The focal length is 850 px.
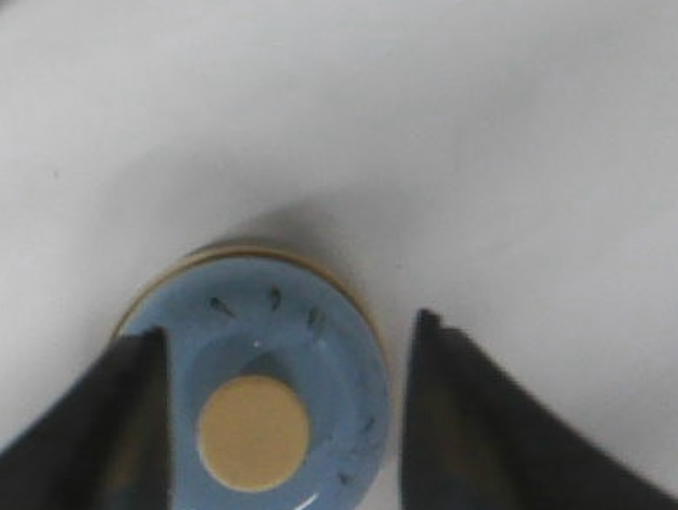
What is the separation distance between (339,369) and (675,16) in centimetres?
11.8

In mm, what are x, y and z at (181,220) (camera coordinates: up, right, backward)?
(8, -35, -186)

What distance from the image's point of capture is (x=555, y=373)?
198 millimetres

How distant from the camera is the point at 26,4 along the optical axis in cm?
18.1

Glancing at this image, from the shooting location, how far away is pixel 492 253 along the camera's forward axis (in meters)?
0.196

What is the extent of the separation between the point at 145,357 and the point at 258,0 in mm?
105

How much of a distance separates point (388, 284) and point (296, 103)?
4.6 cm

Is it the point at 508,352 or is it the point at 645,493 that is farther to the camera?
the point at 508,352

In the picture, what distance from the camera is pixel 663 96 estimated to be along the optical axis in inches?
7.93

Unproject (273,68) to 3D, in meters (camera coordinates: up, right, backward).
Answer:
(0.042, -0.015, -0.189)

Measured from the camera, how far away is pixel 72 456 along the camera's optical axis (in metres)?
0.083

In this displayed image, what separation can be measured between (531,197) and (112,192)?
0.310 ft

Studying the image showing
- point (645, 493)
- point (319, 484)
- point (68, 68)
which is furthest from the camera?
point (68, 68)

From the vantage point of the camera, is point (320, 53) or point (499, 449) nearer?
point (499, 449)

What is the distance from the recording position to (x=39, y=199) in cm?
18.2

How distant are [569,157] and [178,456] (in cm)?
11.0

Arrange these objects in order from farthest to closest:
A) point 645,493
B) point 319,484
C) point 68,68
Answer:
1. point 68,68
2. point 319,484
3. point 645,493

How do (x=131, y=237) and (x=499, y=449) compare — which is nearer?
(x=499, y=449)

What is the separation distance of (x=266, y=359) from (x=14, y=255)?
0.067m

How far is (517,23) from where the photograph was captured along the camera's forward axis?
0.644ft

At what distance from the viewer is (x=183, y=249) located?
18.7 centimetres

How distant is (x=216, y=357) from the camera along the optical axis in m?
0.152

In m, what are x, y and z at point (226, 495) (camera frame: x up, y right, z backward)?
(-0.042, -0.020, -0.154)
